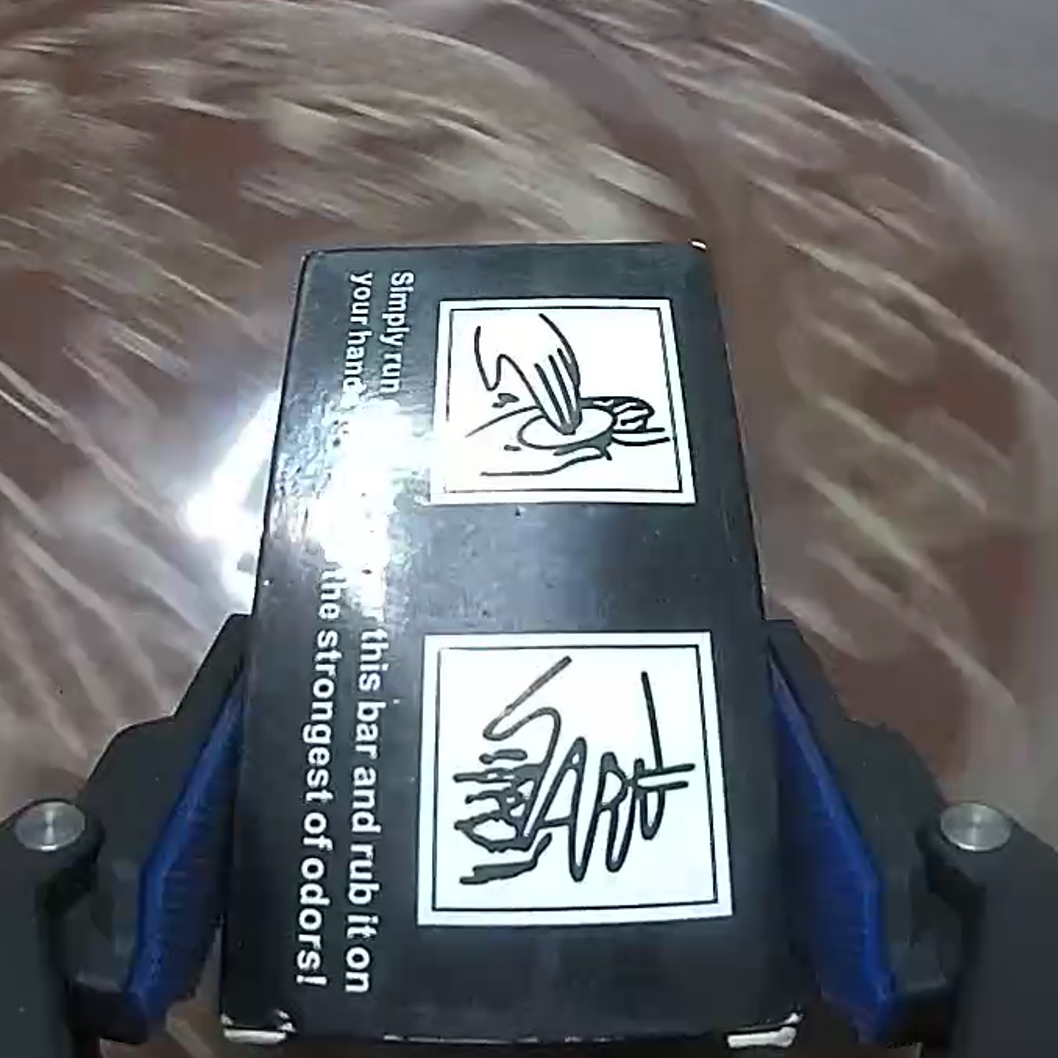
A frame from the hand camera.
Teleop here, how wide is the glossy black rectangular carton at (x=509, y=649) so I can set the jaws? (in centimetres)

Looks like 5.9 centimetres.

